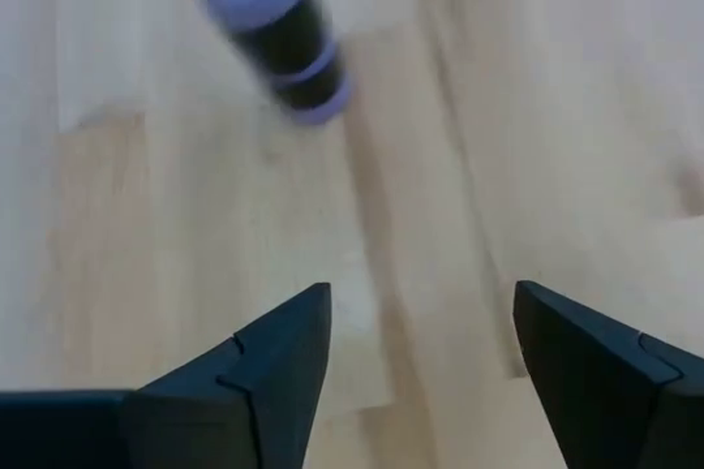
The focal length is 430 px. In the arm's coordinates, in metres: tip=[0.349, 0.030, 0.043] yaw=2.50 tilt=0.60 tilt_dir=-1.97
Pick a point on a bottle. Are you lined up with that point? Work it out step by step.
Bottle: at (286, 47)
Spot straight below the gripper: (443, 311)
Offset right in the picture ≈ -0.042 m
Offset up in the picture ≈ 0.077 m
Picture right, in the arm's axes = (cos(yaw), sin(yaw)) = (cos(2.50), sin(2.50)) = (-0.801, 0.598)
Picture up, in the arm's axes = (-sin(yaw), cos(yaw)) = (-0.598, -0.801)
Move = offset right × picture right + offset up × picture up = -0.042 × (-0.801, 0.598) + 0.077 × (-0.598, -0.801) = (-0.012, -0.087) m
New position = tip + move = (0.349, 0.030) + (-0.012, -0.087) = (0.337, -0.057) m
Distance to move = √((-0.012)² + (-0.087)²) = 0.088 m
Lined up (within 0.02 m)? 0.088 ≥ 0.02, so no
